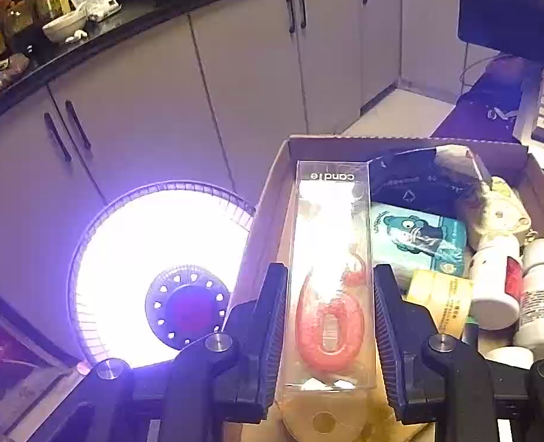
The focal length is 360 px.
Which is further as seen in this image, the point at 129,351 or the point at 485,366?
the point at 129,351

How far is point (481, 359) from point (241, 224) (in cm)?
60.4

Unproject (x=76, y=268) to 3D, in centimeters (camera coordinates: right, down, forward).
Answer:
(-33.8, 8.6, 55.8)

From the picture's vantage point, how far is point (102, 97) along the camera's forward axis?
0.72 m

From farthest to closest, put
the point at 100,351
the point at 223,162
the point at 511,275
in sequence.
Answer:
the point at 223,162
the point at 100,351
the point at 511,275

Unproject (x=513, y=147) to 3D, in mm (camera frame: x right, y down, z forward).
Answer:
(185, -55, 231)

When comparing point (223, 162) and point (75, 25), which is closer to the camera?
point (75, 25)

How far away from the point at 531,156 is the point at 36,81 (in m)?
0.81

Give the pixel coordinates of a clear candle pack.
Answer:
[332,253]

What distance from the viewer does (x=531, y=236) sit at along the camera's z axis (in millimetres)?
195

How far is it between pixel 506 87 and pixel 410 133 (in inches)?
45.64

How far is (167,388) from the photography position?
2.72 inches

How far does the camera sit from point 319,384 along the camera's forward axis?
103 mm

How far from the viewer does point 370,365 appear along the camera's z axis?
10.4 centimetres

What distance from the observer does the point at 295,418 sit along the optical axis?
11.0 centimetres

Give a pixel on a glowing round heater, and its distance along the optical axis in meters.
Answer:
(162, 276), 0.605 meters

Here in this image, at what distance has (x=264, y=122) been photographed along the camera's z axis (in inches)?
45.19

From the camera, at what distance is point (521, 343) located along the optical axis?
14.5 cm

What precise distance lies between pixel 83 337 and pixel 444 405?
2.073 feet
